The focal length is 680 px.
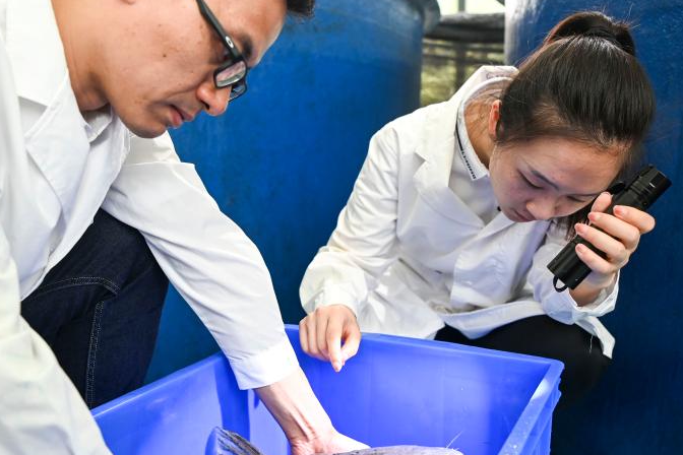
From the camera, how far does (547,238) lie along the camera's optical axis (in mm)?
1210

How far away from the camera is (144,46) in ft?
2.10

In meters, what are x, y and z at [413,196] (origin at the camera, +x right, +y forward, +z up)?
(0.13, 1.25, 0.06)

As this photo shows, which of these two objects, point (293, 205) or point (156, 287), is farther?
point (293, 205)

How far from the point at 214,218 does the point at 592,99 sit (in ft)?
1.71

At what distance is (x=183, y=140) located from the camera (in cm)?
136

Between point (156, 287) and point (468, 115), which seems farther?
point (468, 115)

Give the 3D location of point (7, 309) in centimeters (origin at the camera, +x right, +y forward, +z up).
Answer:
(-24, 48, -6)

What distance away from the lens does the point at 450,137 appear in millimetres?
1196

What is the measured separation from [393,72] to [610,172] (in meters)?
0.99

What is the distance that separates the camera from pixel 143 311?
0.96 metres

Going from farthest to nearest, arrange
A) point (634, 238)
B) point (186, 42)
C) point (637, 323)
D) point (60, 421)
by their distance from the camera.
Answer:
point (637, 323) > point (634, 238) > point (186, 42) > point (60, 421)

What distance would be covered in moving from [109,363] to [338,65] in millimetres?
952

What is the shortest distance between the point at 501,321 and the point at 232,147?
66cm

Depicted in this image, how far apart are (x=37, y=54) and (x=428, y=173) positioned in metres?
0.71

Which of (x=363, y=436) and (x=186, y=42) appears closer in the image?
(x=186, y=42)

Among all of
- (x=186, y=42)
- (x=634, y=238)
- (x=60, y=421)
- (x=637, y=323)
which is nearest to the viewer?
(x=60, y=421)

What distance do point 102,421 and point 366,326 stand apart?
1.96 ft

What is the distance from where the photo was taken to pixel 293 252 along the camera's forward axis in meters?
1.61

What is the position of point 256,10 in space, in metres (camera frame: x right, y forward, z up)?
(-0.08, 0.67, 0.21)

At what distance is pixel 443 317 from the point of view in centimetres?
125

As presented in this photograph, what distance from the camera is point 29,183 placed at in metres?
0.65

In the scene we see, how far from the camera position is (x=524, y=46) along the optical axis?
1513mm
